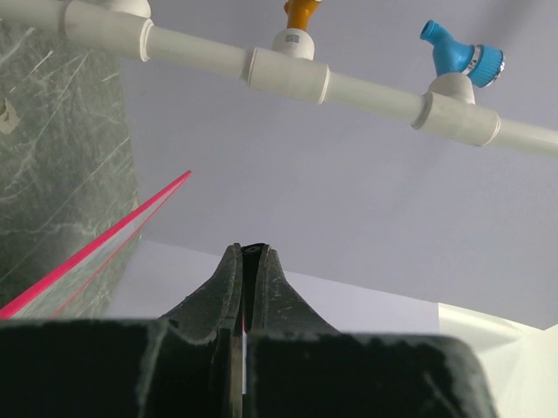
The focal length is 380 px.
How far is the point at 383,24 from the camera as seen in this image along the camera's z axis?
54.9 cm

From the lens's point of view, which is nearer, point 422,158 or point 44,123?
point 44,123

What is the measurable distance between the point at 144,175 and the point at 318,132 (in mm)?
425

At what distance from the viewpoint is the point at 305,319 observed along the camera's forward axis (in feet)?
0.262

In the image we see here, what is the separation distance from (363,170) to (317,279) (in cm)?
43.0

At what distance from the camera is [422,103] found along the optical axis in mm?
314

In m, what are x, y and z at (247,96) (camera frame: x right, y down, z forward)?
(-0.057, -0.201, 0.672)

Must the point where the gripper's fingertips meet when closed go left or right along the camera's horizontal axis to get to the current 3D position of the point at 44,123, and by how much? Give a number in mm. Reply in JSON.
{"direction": "left", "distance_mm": 296}

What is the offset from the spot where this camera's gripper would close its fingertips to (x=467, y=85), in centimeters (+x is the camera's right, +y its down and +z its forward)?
(17.3, -12.6, 18.0)

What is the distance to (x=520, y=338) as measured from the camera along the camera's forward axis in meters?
1.149

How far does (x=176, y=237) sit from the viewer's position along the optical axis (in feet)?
3.413

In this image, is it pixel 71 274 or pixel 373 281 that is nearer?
pixel 71 274

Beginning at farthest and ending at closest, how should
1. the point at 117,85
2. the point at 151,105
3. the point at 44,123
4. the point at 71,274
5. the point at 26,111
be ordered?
the point at 151,105
the point at 117,85
the point at 44,123
the point at 26,111
the point at 71,274

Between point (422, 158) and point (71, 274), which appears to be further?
point (422, 158)

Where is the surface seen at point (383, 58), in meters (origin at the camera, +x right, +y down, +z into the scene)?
(0.162, -0.234, 0.587)

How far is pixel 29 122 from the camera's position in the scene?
0.447 meters

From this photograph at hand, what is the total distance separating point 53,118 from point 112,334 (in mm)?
562

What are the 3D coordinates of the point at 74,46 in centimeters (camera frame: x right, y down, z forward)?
(-28.2, -22.4, 51.0)

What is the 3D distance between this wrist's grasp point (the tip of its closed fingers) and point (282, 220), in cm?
77.3

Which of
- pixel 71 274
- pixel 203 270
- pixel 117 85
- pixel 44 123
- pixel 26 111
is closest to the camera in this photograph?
pixel 71 274

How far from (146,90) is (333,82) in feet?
1.617

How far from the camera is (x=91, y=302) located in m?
0.772

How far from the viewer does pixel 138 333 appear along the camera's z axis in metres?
0.035

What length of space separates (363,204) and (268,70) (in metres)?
0.579

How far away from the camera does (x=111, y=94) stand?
654 mm

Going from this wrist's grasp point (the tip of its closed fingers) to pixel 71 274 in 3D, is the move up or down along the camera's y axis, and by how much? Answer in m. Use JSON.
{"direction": "down", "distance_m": 0.028}
